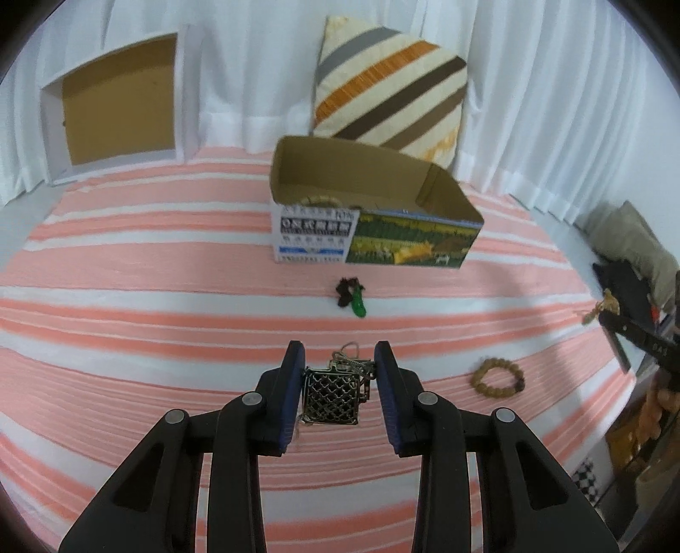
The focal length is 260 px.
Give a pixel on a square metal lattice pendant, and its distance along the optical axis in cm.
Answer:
[332,397], 10.5 cm

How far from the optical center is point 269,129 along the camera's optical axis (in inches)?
19.96

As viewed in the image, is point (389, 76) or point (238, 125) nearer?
point (389, 76)

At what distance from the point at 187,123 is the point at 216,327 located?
0.470m

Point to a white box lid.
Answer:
(119, 106)

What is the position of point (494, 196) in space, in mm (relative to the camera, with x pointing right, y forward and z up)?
(510, 709, 276)

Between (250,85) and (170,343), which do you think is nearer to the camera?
(170,343)

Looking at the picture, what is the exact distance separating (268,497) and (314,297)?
0.669 ft

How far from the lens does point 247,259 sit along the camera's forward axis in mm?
304

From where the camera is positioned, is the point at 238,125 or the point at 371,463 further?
the point at 238,125

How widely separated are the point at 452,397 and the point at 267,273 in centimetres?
24.2

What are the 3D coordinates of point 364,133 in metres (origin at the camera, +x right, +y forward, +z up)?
(0.060, 0.523, 0.334)

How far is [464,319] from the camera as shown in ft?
1.004

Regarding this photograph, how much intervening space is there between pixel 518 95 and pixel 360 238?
677 mm

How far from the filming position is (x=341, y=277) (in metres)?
0.312

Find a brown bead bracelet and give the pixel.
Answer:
(497, 378)

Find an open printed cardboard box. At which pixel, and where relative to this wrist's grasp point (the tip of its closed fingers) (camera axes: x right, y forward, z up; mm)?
(374, 212), offset (40, 145, 110)

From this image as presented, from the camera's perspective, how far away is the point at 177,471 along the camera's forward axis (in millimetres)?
45

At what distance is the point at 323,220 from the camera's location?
0.275 metres

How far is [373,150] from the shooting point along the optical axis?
1.353 ft

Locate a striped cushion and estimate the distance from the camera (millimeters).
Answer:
(386, 101), 479 millimeters

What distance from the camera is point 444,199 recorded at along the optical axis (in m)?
0.421
